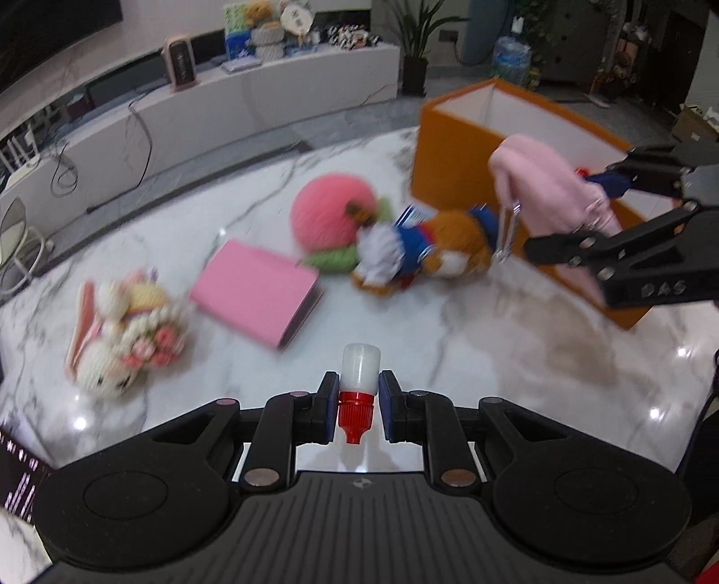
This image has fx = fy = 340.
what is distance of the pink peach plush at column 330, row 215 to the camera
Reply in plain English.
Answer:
The camera is 27.1 cm from the pink peach plush at column 330, row 215.
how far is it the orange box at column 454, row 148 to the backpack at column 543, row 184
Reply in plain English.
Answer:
Roughly 16.7 cm.
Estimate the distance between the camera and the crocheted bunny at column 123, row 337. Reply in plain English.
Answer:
The depth is 19.4 cm.
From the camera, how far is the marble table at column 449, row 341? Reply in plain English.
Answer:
Estimated at 27.0 cm.
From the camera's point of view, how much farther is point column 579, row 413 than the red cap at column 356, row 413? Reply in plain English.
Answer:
Point column 579, row 413 sits 9.2 cm further back.
